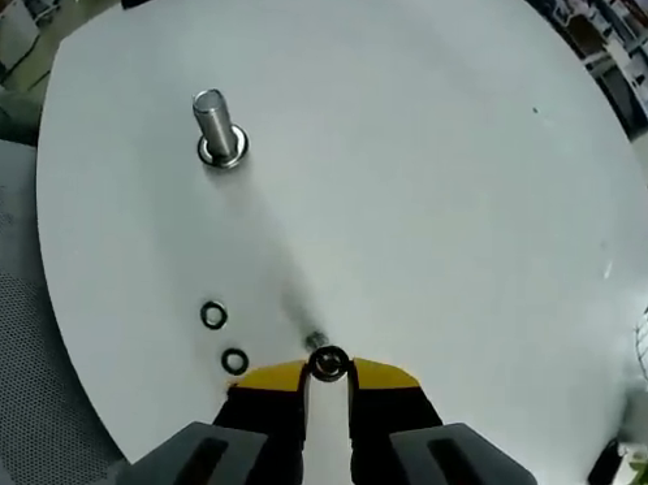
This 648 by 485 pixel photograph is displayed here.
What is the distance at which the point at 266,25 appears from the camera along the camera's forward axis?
22.6 centimetres

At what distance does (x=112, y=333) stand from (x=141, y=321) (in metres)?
0.031

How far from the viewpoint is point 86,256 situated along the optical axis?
160mm

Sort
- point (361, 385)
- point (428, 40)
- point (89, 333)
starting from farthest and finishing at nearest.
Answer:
point (428, 40) > point (89, 333) > point (361, 385)

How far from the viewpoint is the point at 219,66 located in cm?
20.7

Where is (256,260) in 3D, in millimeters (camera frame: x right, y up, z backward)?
(-45, -12, -180)

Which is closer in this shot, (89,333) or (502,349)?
(89,333)

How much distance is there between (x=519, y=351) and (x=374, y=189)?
0.206 meters

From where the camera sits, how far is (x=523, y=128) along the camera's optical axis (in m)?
0.251

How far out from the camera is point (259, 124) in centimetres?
20.0

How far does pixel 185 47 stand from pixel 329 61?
0.511 feet

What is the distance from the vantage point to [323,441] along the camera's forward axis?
6.37 inches

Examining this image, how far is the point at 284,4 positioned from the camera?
0.238 metres

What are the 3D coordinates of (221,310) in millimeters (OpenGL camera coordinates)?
(-68, -45, -170)

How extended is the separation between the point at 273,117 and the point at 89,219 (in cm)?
17.9

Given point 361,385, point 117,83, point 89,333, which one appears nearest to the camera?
point 361,385

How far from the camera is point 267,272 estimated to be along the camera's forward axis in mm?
180

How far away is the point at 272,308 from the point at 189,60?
248 millimetres

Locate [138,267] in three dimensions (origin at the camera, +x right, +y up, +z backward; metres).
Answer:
(-0.134, -0.018, -0.167)

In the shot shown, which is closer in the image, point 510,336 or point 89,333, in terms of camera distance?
point 89,333

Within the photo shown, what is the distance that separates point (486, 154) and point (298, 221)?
19.7 cm

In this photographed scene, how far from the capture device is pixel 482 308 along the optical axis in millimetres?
197

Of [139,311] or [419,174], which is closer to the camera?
[139,311]
